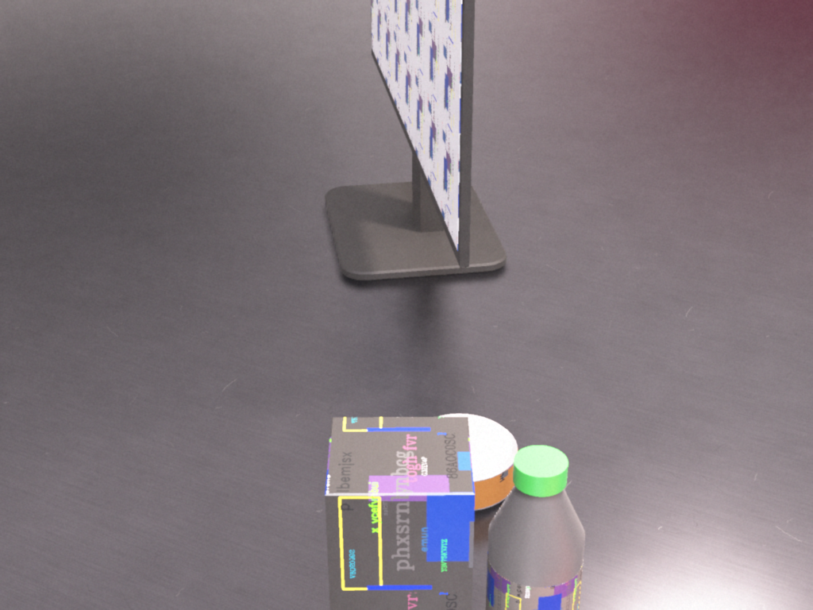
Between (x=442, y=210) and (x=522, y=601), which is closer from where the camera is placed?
(x=522, y=601)

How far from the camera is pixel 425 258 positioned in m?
1.25

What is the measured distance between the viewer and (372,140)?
156.3 centimetres

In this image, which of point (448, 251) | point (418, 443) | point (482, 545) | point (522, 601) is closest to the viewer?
point (418, 443)

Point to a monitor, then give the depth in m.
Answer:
(440, 143), 1.073 m

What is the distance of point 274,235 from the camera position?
132.1 cm

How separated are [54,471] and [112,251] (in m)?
0.38

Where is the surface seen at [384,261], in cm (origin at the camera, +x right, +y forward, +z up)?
(-2.2, 124.3, 4.3)

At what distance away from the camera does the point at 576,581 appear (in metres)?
0.70

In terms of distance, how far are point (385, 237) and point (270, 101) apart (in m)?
0.48

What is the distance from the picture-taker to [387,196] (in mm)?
1384

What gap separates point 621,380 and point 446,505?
0.49m

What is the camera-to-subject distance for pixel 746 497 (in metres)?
0.92

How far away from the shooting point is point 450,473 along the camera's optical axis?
0.62 meters

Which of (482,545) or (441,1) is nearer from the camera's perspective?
(482,545)

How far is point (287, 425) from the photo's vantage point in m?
1.01

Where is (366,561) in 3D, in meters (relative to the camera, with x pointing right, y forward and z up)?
(-0.020, 0.623, -0.129)

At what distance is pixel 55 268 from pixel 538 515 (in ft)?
2.40
